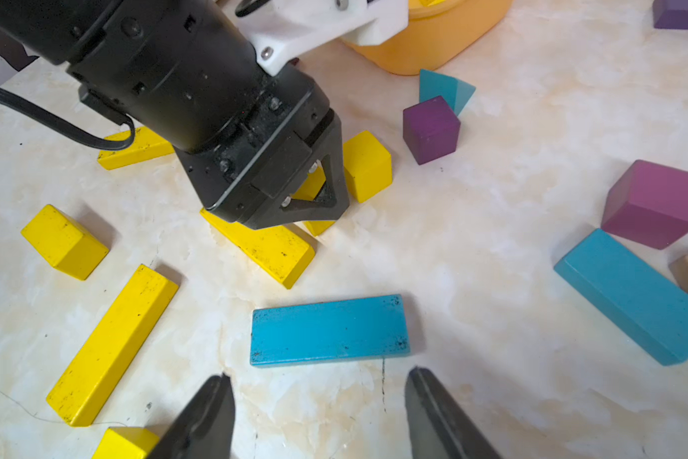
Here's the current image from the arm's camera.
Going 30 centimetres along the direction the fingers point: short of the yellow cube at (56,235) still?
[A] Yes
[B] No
B
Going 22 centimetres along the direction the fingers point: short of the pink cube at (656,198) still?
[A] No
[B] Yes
A
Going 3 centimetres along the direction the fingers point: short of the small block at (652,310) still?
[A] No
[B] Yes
B
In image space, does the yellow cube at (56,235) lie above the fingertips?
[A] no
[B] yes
B
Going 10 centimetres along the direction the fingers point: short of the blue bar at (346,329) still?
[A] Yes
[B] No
B
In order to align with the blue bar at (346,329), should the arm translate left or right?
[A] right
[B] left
A
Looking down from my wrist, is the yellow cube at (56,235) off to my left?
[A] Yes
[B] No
A
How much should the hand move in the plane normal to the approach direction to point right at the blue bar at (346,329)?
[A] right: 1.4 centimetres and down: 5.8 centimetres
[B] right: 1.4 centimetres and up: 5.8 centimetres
A
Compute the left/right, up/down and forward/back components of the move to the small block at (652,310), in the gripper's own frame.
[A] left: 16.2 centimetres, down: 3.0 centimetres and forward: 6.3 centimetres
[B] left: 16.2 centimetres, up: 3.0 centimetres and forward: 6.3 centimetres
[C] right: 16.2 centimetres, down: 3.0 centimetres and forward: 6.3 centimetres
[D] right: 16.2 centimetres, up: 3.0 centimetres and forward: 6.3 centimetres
C
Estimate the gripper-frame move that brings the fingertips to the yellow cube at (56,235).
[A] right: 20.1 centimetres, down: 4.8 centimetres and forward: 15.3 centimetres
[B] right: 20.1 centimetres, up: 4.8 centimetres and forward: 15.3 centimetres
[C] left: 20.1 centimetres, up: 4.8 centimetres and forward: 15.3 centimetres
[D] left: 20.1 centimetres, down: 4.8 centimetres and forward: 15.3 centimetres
D
